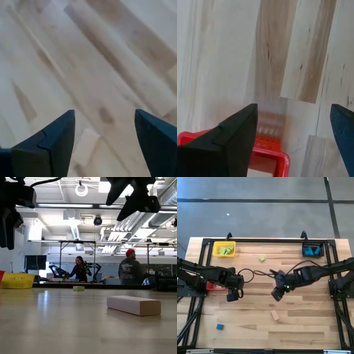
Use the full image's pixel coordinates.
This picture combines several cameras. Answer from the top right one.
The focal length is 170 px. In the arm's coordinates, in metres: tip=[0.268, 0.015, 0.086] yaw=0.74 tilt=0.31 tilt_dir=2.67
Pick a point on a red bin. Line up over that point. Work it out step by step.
Red bin: at (264, 146)
Where the gripper would land: (299, 93)
Gap right in the picture ≈ -0.034 m
Gap up in the picture ≈ -0.051 m
Picture right, in the arm's axes = (cos(yaw), sin(yaw)) = (cos(0.74), sin(0.74)) = (0.738, 0.674)
Picture up, in the arm's axes = (-sin(yaw), cos(yaw)) = (-0.674, 0.738)
Move = gap right × picture right + gap up × picture up = -0.034 × (0.738, 0.674) + (-0.051) × (-0.674, 0.738) = (0.009, -0.061) m
Target = tip + move = (0.268, 0.015) + (0.009, -0.061) = (0.277, -0.046) m
Length of the move = √(0.009² + (-0.061)²) = 0.062 m
Already lined up (within 0.02 m)? 0.062 ≥ 0.02, so no
